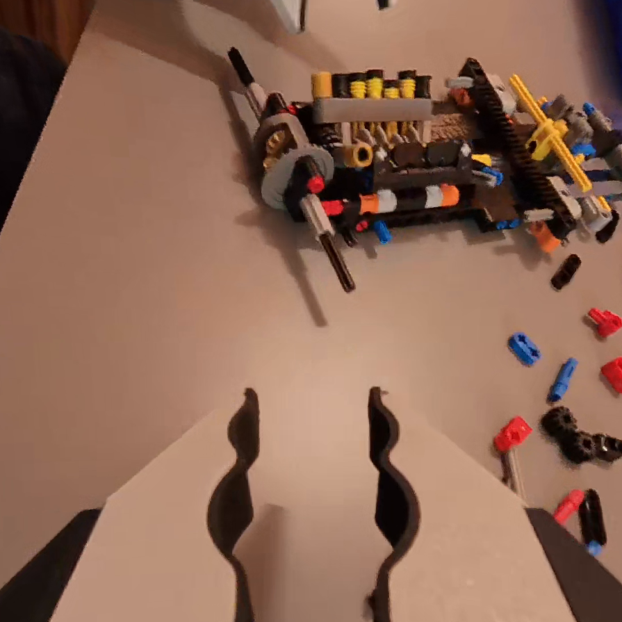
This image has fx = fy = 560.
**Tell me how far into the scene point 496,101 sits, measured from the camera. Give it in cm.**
29.9

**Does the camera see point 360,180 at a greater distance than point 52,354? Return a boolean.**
True

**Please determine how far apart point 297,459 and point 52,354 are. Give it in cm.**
8.3

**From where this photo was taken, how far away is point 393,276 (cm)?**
24.1

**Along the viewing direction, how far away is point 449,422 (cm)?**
21.1

